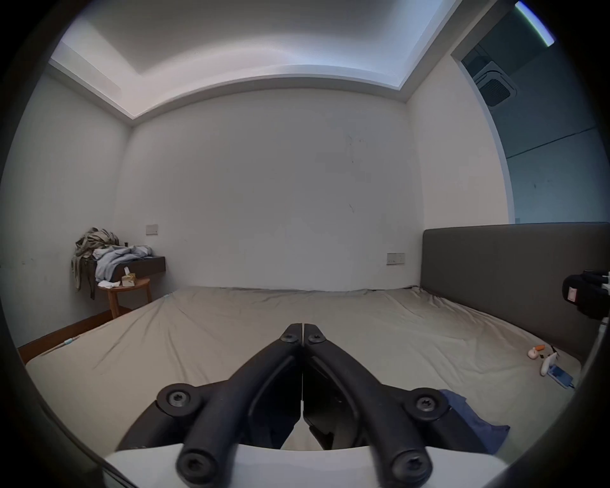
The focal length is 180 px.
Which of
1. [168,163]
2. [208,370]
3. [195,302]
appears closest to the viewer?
[208,370]

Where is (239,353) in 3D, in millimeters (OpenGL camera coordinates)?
(-237, -391, -549)

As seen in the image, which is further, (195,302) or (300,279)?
(300,279)

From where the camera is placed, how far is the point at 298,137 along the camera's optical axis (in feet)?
4.35

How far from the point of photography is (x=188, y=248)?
52.47 inches

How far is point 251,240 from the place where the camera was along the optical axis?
52.94 inches

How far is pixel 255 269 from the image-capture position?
4.436ft

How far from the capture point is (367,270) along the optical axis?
4.499 feet

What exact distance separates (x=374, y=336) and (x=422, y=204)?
1.25 m

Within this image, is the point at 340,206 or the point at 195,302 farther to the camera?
the point at 340,206

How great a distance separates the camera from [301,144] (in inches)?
52.32

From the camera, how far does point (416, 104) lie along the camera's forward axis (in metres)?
1.17

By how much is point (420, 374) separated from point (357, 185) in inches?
51.13

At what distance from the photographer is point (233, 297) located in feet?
3.78

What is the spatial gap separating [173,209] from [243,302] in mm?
1066

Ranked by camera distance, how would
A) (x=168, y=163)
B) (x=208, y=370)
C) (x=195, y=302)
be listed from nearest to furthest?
1. (x=208, y=370)
2. (x=195, y=302)
3. (x=168, y=163)

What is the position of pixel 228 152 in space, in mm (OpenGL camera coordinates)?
(-645, 785, -1315)

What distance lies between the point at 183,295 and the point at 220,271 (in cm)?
36.6

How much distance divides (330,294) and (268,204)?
82.1 cm

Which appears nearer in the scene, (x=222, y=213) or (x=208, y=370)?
(x=208, y=370)

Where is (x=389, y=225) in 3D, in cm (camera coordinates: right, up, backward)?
(68.1, 16.0, -136.3)

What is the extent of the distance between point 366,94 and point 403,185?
102.0cm

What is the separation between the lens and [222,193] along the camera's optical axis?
4.352ft
